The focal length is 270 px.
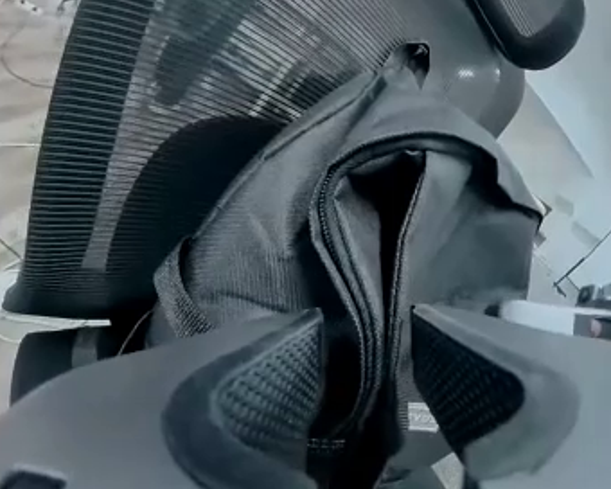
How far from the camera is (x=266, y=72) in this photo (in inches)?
6.46

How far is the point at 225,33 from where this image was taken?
0.444 ft

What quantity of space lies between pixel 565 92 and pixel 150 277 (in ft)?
12.318

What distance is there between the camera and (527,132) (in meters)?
3.061

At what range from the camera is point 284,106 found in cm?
18.6

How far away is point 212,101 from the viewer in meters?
0.162

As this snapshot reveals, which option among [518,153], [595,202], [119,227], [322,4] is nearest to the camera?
[322,4]

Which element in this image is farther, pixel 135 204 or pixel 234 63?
pixel 135 204

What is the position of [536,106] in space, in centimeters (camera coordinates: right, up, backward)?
(266.7, 150.1, -214.5)

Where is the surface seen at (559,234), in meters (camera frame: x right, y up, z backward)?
(3.266, -0.059, -2.628)

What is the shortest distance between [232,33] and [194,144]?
77 mm

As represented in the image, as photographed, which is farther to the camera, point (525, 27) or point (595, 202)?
point (595, 202)

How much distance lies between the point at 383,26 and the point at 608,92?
13.304 feet

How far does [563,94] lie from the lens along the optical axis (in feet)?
6.034

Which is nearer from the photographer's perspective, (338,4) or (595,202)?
(338,4)

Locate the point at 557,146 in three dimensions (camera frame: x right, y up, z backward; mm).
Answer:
(3481, 1200, -2574)

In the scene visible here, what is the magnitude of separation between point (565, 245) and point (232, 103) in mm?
4023

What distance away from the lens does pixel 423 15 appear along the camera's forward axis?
7.04 inches

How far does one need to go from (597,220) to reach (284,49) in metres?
4.058

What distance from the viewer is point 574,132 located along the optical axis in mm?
2034

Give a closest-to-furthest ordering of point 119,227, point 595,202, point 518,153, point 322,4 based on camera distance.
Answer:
point 322,4 → point 119,227 → point 595,202 → point 518,153

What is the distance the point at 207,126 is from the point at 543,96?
3.488 meters

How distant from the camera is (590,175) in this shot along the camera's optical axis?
230.9 centimetres
